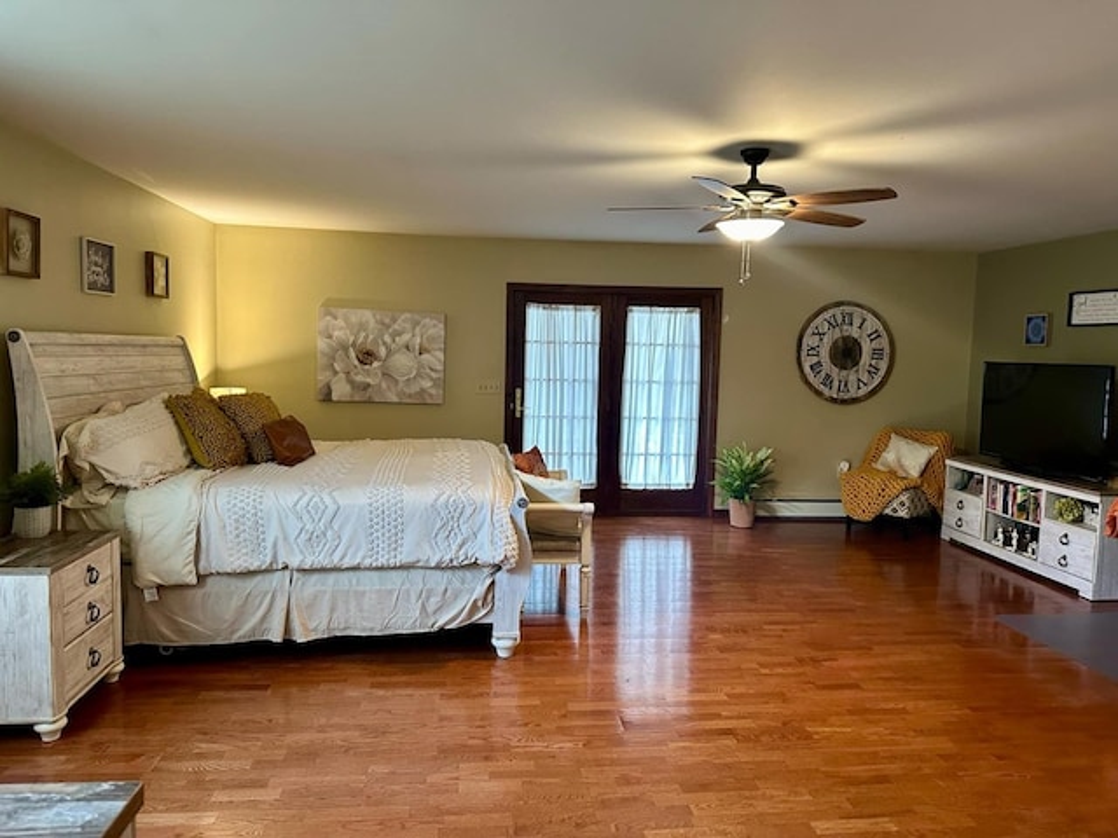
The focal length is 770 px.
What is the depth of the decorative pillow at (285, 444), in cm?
433.2
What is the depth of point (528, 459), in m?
4.672
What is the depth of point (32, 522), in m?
3.113
